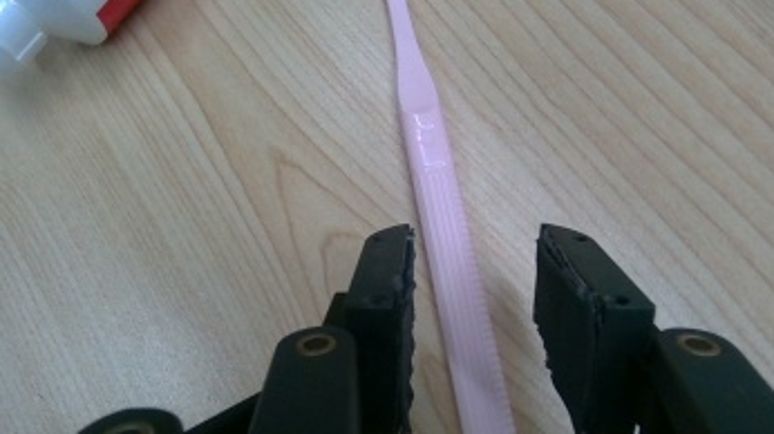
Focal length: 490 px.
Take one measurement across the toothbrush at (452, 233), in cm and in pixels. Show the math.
True size ≈ 1.2 cm
Opposite edges: (426, 239), (467, 230)
Size in pixels = √((467 - 426)² + (239 - 230)²) = 42 px
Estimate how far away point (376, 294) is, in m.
0.076
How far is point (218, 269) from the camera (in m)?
0.135
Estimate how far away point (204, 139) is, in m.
0.146
